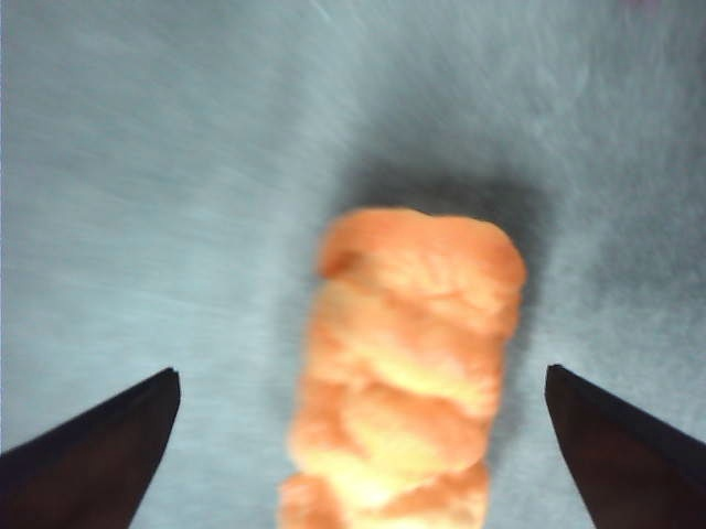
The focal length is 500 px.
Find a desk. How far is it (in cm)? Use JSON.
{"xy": [134, 165], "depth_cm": 18.4}
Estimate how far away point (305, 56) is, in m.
0.165
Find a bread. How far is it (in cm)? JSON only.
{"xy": [403, 369], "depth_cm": 12.3}
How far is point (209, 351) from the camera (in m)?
0.184
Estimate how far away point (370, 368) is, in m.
0.126
